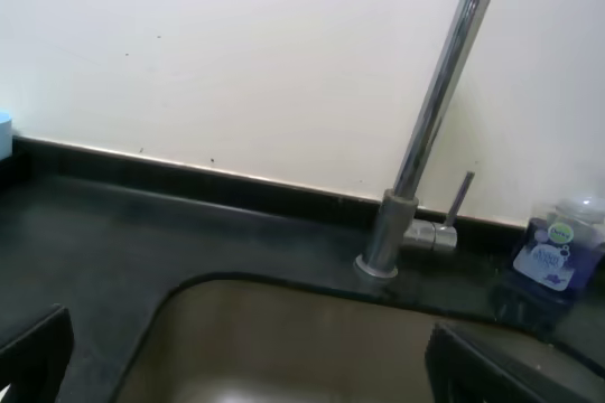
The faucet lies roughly 32.7 cm from the fingertips.
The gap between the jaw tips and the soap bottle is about 44.2 cm.
